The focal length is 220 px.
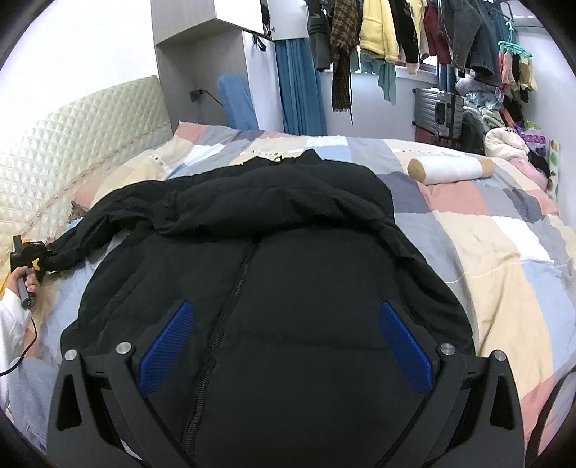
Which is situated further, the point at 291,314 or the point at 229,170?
the point at 229,170

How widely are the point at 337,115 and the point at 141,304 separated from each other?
2368mm

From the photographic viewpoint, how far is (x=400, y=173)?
1.755 feet

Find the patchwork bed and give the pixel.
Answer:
(504, 252)

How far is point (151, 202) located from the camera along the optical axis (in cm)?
46.2

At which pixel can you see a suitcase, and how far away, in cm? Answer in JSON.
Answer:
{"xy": [439, 113], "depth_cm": 127.2}

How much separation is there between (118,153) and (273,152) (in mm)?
790

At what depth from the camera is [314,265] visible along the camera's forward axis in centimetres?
27.7

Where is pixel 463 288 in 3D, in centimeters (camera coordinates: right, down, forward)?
(26.7, 7.7, 24.8)

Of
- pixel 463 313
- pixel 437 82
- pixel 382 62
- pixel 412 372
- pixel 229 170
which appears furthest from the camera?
pixel 437 82

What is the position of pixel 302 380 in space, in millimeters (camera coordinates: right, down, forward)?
(15, 124, 164)

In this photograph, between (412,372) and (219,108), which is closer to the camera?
(412,372)

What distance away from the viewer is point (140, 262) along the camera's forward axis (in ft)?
1.08

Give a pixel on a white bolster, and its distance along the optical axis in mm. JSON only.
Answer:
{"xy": [449, 169], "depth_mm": 476}

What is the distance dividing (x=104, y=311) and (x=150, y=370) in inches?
11.60

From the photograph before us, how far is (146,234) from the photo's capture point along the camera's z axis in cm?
39.5

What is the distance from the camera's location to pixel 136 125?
0.88m

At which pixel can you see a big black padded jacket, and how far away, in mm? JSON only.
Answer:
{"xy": [288, 273], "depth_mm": 269}

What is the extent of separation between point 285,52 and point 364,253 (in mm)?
2227

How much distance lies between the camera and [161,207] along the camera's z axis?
0.40m

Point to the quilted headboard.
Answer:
(83, 143)

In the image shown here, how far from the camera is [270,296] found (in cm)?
24.3
